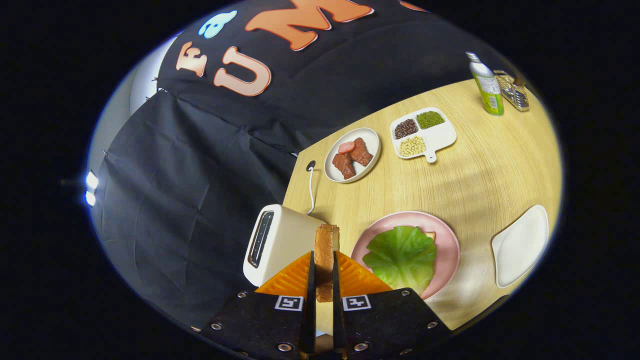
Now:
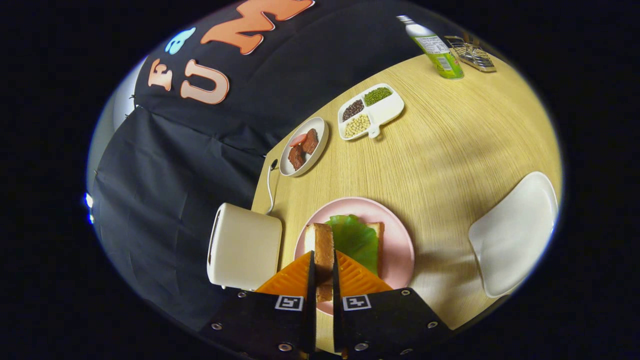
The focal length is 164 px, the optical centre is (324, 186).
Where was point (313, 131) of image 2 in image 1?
[360, 140]
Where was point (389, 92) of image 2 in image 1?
[441, 118]
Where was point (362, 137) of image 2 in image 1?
[416, 157]
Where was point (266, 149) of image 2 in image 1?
[296, 147]
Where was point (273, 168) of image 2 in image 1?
[310, 169]
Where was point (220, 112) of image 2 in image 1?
[253, 105]
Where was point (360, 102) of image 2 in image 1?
[412, 122]
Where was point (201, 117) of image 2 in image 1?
[232, 107]
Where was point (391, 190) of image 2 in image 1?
[441, 207]
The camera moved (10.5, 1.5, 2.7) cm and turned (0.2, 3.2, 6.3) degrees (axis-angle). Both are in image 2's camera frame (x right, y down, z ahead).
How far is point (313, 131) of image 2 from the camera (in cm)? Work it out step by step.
In image 1: (360, 140)
Lens distortion: too large to triangulate
Depth by eye ≈ 46.0 cm
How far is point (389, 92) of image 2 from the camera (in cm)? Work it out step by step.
In image 1: (441, 118)
Lens distortion: too large to triangulate
Depth by eye ≈ 27.6 cm
